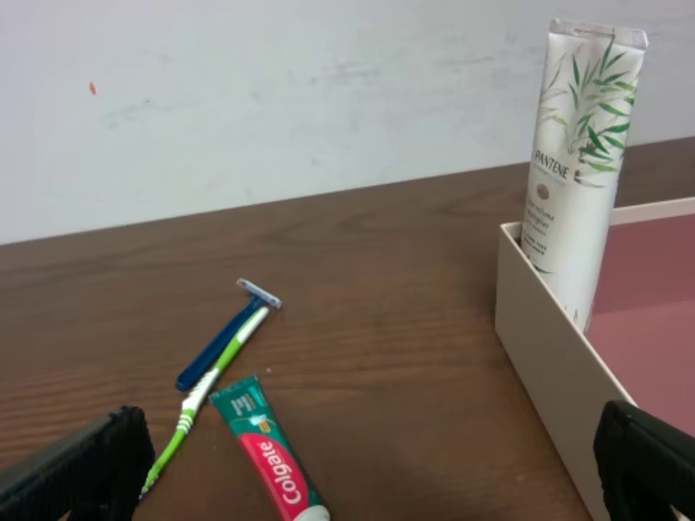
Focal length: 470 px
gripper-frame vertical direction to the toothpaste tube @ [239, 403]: down
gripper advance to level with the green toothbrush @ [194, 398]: 17.6 cm
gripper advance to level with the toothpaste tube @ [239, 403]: 16.9 cm
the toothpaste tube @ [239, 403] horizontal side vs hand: left
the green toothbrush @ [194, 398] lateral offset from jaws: left by 11.4 cm
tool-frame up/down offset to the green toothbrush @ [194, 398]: down by 15.4 cm
